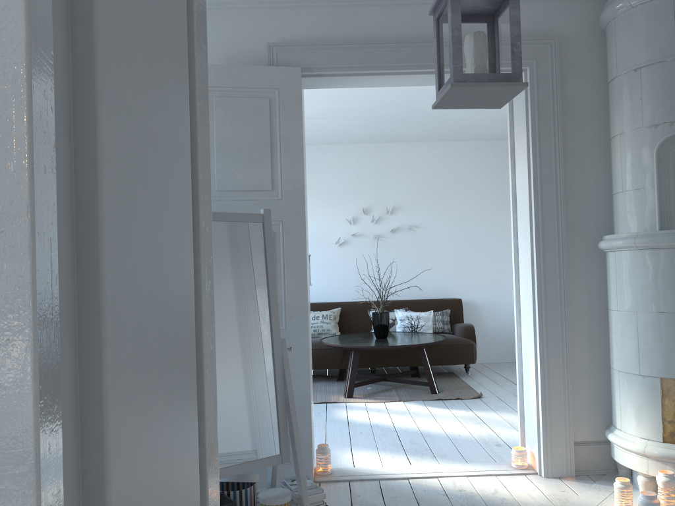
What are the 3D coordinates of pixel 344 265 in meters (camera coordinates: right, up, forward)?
(0.09, -0.02, 7.32)

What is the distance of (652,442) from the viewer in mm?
2871

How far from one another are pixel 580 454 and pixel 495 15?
2613mm

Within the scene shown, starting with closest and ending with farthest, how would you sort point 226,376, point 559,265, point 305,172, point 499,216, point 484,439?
point 226,376 → point 559,265 → point 305,172 → point 484,439 → point 499,216

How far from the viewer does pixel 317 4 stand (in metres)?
3.35

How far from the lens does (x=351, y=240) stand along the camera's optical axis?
24.1 ft

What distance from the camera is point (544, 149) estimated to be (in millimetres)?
3320

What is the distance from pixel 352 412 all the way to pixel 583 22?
3.36 meters

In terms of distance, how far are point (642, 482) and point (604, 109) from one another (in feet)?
6.71

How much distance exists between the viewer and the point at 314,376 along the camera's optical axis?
6657mm

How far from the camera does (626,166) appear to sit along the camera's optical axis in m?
3.04

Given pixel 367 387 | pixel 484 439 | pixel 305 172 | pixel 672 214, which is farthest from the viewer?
pixel 367 387

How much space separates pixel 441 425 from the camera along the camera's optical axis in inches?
176

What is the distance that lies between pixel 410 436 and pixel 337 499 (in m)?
1.24

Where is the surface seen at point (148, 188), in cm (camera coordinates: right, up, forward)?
(-13, 5, 40)

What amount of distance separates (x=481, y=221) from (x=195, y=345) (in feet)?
23.4

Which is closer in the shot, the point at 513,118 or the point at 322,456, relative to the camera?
the point at 322,456

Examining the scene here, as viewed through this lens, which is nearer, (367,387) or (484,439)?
(484,439)

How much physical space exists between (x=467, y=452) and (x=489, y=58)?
2797 mm

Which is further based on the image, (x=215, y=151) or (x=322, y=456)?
(x=322, y=456)

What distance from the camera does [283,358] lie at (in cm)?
263

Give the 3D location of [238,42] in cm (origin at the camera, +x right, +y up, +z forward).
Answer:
(-57, 127, 336)

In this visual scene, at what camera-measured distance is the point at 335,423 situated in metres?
4.62
